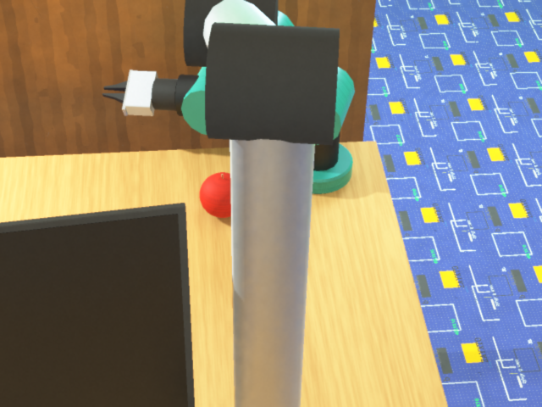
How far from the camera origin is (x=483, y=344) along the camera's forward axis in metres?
2.870

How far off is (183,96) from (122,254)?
2.743ft

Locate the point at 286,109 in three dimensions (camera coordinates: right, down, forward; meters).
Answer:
(0.013, -0.079, 0.914)

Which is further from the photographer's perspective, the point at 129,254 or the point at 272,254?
the point at 129,254

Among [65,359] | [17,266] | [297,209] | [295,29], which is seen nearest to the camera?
[295,29]

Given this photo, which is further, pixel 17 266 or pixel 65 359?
pixel 65 359

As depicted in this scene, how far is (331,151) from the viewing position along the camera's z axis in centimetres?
197.3

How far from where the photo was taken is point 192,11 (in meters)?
1.320

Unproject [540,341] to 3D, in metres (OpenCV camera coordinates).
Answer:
(0.717, 0.366, 2.883)

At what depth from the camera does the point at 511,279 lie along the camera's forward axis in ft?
10.027

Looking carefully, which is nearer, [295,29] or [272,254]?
[295,29]

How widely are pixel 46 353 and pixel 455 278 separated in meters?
1.935

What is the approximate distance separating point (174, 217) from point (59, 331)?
21.2 cm

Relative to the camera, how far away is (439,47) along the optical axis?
12.949 feet

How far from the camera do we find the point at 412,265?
3.090m

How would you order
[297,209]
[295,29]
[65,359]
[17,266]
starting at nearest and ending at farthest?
1. [295,29]
2. [297,209]
3. [17,266]
4. [65,359]

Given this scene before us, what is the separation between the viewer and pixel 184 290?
4.140 feet

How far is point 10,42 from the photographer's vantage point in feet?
6.861

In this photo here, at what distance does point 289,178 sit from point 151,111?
1080 millimetres

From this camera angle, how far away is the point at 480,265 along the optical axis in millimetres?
3095

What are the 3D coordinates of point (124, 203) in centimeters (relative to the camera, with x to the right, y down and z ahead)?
(-26.5, 0.1, 196.8)

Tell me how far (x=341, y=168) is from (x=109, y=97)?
1.510 ft

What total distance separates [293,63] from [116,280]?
1.405 ft
